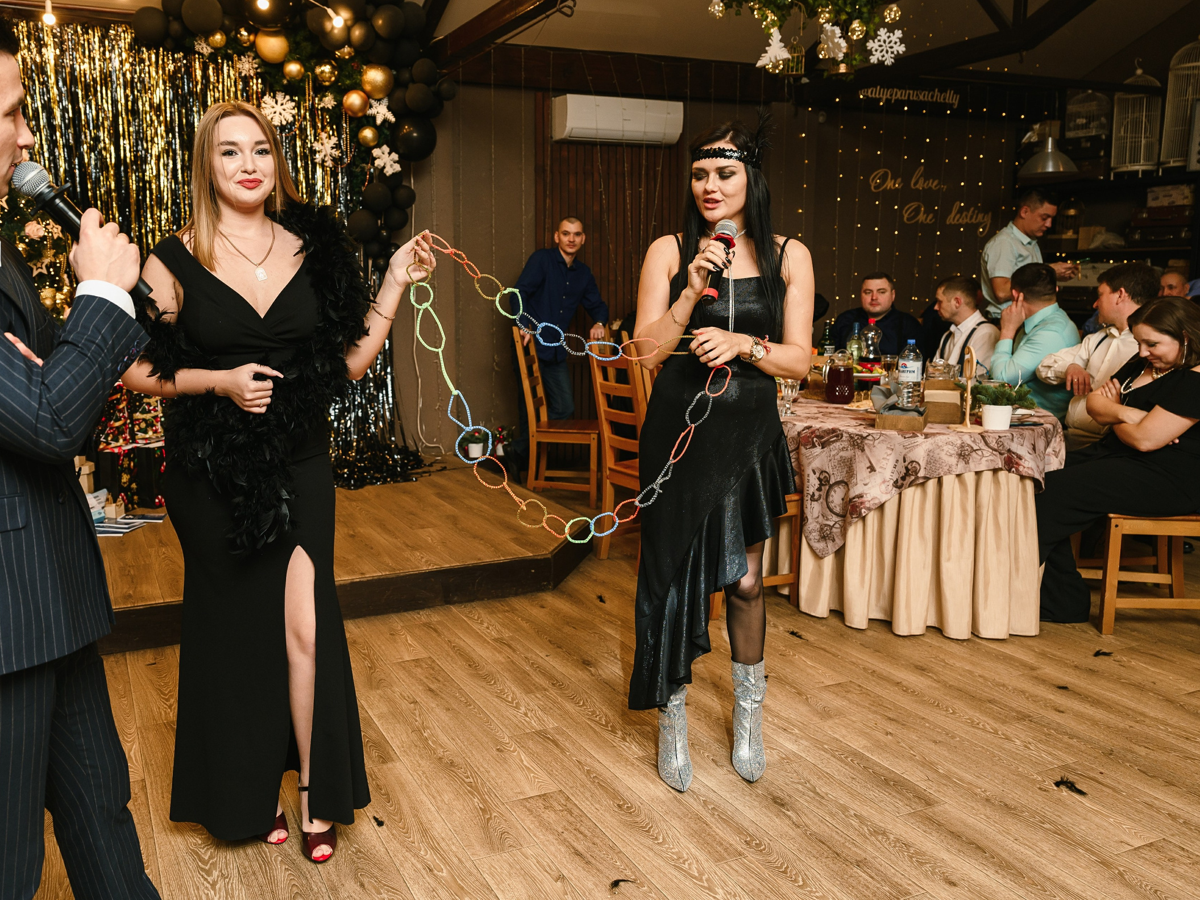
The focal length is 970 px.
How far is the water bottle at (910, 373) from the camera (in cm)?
417.5
